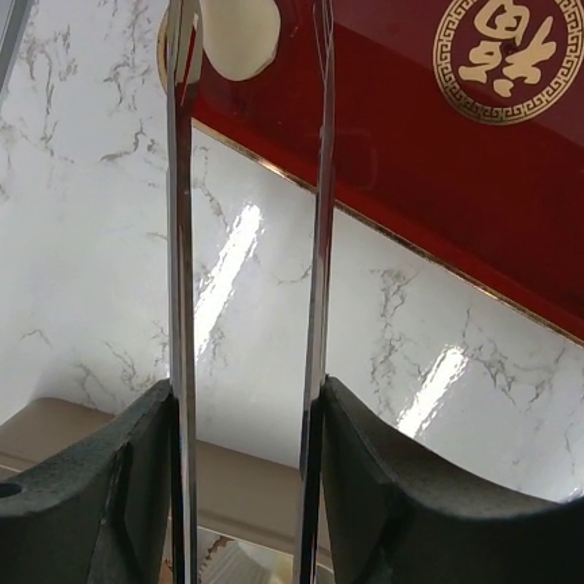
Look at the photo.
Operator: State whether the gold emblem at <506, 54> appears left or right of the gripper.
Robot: right
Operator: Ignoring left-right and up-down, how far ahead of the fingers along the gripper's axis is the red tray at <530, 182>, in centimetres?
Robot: ~9.8 centimetres
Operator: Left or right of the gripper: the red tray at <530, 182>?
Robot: right
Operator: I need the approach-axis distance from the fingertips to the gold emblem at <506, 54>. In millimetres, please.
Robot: ~127 millimetres
